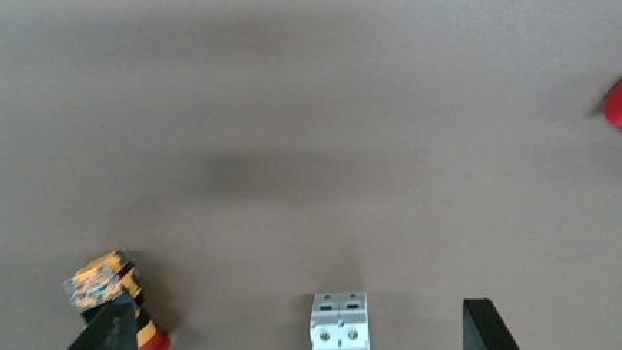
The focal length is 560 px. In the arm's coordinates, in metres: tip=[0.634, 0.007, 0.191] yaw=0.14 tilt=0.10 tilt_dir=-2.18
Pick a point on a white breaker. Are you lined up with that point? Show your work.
White breaker: at (340, 336)
Going straight down, the gripper lands at: (336, 143)
Gap right in the picture ≈ 0.003 m
Gap up in the picture ≈ -0.112 m
Picture right, in the arm's axes = (cos(yaw), sin(yaw)) = (cos(0.14), sin(0.14)) = (0.990, 0.140)
Picture up, in the arm's axes = (-sin(yaw), cos(yaw)) = (-0.140, 0.990)
Move = gap right * picture right + gap up * picture up = 0.003 * (0.990, 0.140) + (-0.112) * (-0.140, 0.990) = (0.019, -0.110) m
Goal = tip + move = (0.634, 0.007) + (0.019, -0.110) = (0.653, -0.103) m
Distance to move = sqrt(0.019^2 + (-0.110)^2) = 0.112 m
Lined up (within 0.02 m)? 0.112 >= 0.02, so no
